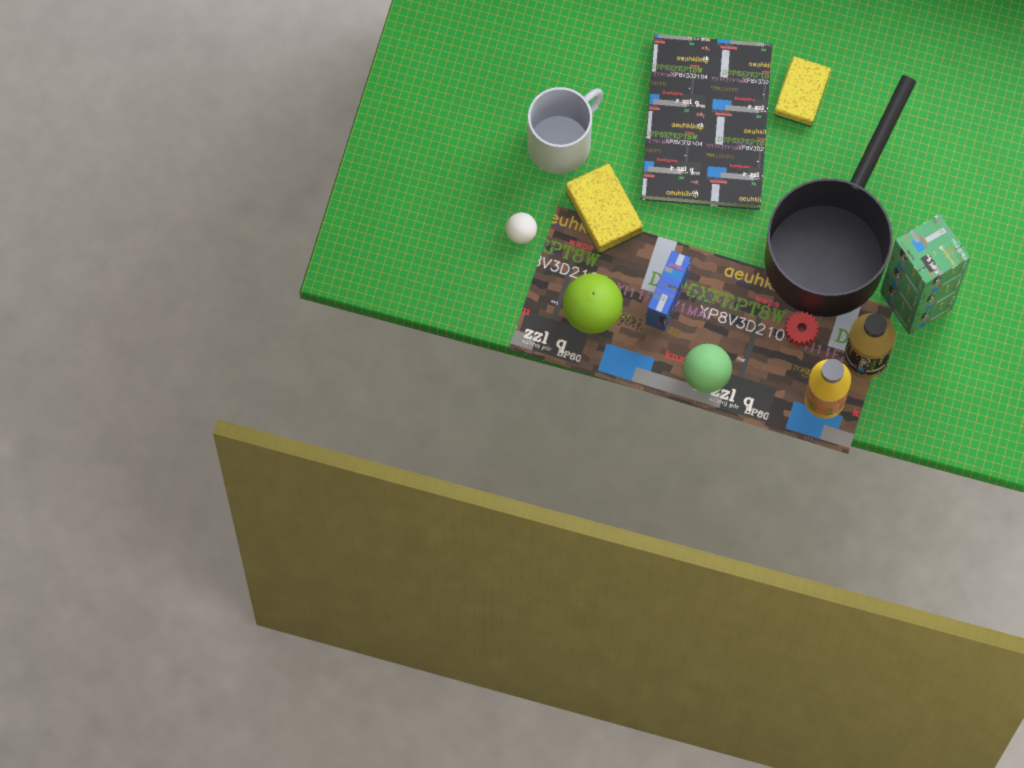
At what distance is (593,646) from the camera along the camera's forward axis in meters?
5.40

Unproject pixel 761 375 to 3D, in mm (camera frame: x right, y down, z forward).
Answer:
(341, -12, 5240)

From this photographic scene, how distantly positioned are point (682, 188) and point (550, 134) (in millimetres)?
202

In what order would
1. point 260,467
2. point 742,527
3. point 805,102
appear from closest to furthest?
point 260,467, point 805,102, point 742,527

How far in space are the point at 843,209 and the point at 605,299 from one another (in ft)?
1.23

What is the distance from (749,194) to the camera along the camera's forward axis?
208.73 inches

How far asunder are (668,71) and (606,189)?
0.20 meters

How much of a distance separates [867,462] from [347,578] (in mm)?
945

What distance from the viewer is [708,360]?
5.18 meters

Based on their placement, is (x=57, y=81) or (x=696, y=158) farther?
(x=57, y=81)

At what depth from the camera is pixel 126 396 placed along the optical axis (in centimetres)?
595.6

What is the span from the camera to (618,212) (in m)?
5.28

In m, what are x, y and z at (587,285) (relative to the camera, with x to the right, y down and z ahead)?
(0.102, -0.134, 5.201)

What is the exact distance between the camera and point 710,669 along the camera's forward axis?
533.7 centimetres

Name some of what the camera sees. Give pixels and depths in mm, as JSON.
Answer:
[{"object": "box", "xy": [668, 291], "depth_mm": 5202}, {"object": "bottle", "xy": [869, 345], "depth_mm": 5136}]

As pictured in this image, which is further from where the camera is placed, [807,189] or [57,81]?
[57,81]

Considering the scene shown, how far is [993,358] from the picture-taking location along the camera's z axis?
5.25 metres

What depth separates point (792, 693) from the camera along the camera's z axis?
17.504ft
